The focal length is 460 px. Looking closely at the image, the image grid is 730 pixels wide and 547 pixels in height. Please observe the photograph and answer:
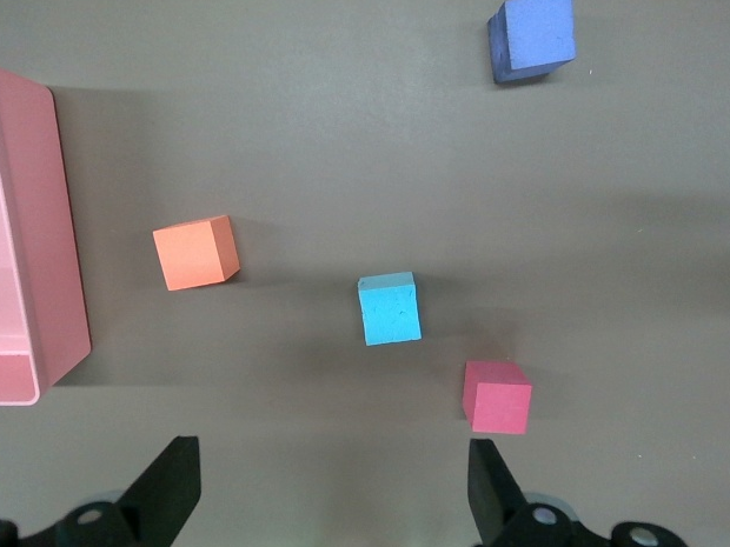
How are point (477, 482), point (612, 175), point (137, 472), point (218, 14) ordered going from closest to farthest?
point (477, 482)
point (218, 14)
point (612, 175)
point (137, 472)

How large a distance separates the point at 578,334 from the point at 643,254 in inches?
4.50

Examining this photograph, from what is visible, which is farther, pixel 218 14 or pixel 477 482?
pixel 218 14

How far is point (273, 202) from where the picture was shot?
501 millimetres

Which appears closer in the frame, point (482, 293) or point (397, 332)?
point (397, 332)

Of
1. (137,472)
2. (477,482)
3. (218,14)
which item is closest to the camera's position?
(477,482)

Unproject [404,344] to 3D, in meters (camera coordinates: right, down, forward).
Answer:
(0.046, 0.083, 0.536)

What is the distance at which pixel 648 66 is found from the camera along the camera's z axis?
465 millimetres

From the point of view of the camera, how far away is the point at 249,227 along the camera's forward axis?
19.96 inches

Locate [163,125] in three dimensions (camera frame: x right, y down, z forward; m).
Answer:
(-0.215, -0.158, 0.483)

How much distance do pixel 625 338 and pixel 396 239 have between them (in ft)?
0.969

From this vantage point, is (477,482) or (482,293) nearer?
(477,482)

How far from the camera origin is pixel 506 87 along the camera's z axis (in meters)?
0.472

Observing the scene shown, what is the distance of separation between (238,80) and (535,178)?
330 mm

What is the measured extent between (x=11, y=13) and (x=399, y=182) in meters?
0.428

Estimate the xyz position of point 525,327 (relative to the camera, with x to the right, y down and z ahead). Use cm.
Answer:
(18.7, 6.3, 53.0)

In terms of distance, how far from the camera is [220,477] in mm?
580

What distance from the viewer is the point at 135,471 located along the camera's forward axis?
57.9 centimetres

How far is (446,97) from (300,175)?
0.571 feet

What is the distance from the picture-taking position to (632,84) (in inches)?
18.48

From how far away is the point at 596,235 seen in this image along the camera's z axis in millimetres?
505

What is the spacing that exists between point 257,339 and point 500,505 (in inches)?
17.82

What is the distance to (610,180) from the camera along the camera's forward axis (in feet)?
1.612
